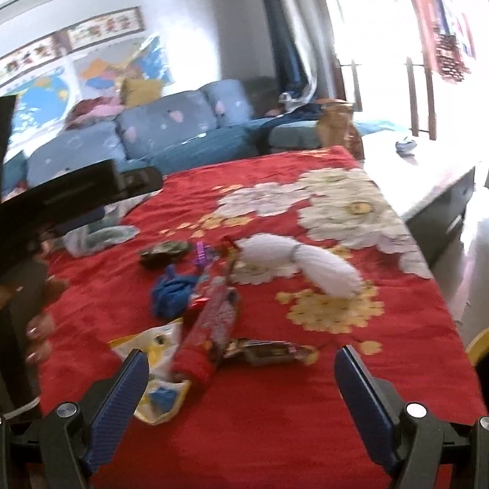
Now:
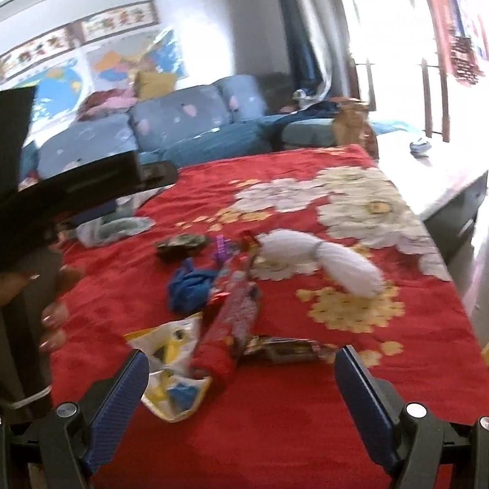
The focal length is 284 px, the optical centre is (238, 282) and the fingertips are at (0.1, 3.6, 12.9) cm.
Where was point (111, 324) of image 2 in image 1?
[97, 331]
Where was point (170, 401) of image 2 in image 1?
[151, 404]
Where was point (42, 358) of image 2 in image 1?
[29, 369]
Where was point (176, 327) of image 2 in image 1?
[157, 333]
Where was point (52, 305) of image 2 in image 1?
[37, 317]
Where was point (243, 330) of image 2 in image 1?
[221, 334]
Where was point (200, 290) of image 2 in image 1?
[180, 296]
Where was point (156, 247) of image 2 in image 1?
[140, 255]
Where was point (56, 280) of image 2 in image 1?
[41, 292]
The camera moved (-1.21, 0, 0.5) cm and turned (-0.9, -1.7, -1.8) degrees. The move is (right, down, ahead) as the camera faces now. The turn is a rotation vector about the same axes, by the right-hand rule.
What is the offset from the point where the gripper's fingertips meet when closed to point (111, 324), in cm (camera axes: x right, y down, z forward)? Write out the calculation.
In image 1: (97, 331)
Lens distortion: too large to triangulate
Depth by eye ≈ 29.0 cm
Right of the camera ≈ -14.1 cm
Down from the camera ≈ 4.6 cm
Offset = (right, down, depth) − fingertips = (-14.1, 4.6, 29.0) − (0.1, 3.6, 12.9) = (-14.2, 1.0, 16.1) cm
Between the fingers? no
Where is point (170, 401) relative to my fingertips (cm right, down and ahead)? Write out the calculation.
In image 1: (151, 404)
Lens distortion: too large to triangulate
Depth by eye ≈ 17.9 cm
Right of the camera ≈ -4.7 cm
Down from the camera ≈ 8.2 cm
Offset = (right, down, depth) − fingertips = (-4.7, 8.2, 17.9) − (0.1, 3.6, 12.9) = (-4.8, 4.6, 5.0) cm
Between the fingers? no
